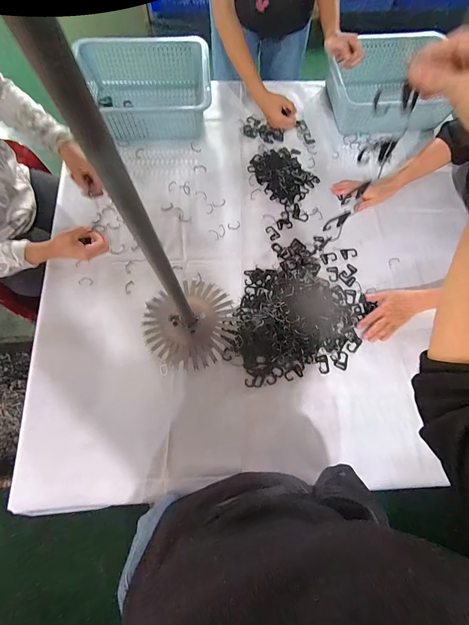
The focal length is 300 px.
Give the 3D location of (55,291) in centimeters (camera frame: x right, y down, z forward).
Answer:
(-43.5, -5.0, 73.1)

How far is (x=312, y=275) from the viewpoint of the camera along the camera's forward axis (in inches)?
30.65

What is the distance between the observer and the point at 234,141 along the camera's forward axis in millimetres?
918

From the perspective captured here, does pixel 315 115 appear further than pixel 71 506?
Yes

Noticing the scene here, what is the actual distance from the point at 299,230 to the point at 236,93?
533 millimetres

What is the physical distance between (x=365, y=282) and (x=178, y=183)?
584 mm

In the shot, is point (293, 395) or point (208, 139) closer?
point (293, 395)

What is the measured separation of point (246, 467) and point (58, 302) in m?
0.57

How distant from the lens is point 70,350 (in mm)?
676

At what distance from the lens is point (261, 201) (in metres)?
0.85

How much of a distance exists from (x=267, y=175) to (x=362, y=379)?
2.004ft

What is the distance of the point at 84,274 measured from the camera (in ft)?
2.49

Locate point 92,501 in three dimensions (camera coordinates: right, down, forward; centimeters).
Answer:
(-29.3, 39.0, 61.9)

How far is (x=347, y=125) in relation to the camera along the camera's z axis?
922 mm

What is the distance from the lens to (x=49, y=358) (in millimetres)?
666

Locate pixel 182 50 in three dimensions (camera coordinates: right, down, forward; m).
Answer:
(-0.155, -0.787, 0.904)

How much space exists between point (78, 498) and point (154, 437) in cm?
19.2

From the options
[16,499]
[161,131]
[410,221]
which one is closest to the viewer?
[16,499]

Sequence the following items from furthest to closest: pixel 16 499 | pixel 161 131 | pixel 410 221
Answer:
1. pixel 161 131
2. pixel 410 221
3. pixel 16 499

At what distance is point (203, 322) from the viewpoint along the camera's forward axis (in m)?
0.65

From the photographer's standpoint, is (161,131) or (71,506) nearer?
(71,506)

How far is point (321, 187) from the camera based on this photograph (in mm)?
869

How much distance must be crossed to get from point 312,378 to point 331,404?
6.8 centimetres
